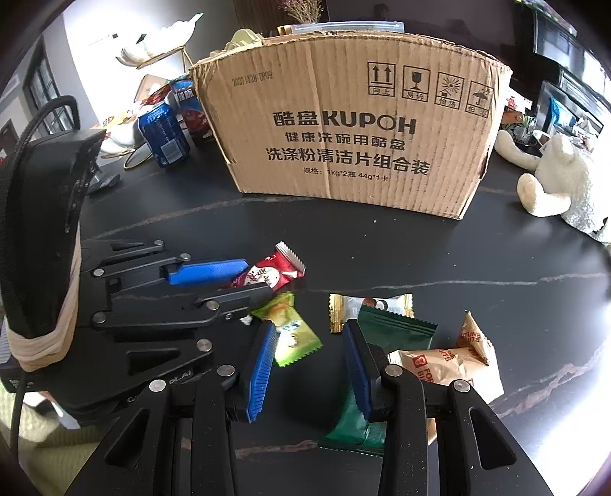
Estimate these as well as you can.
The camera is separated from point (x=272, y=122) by 6.2 in.
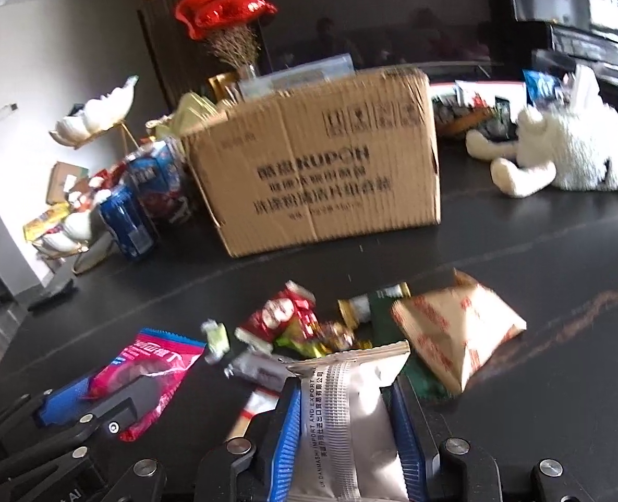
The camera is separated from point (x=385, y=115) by 9.8 in.
